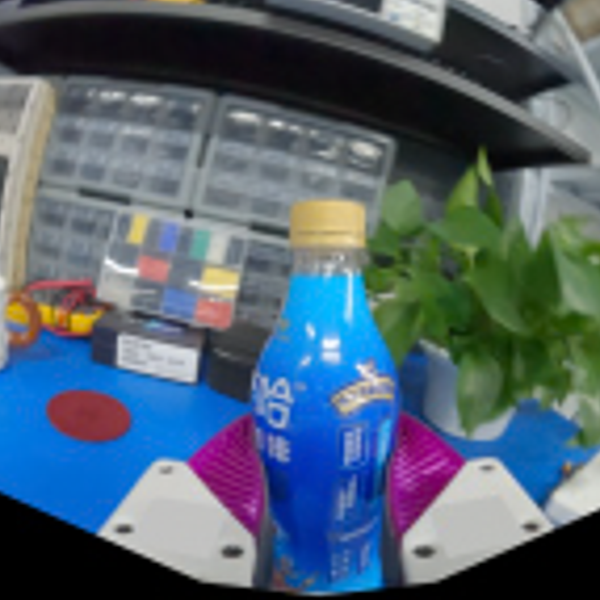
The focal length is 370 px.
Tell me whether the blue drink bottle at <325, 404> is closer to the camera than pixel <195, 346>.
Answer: yes
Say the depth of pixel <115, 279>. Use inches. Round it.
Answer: 15 in
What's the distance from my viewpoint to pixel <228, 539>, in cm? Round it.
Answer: 7 cm
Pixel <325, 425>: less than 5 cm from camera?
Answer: no
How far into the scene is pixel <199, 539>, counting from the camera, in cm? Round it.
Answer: 7 cm
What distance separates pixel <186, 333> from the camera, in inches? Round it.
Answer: 14 in
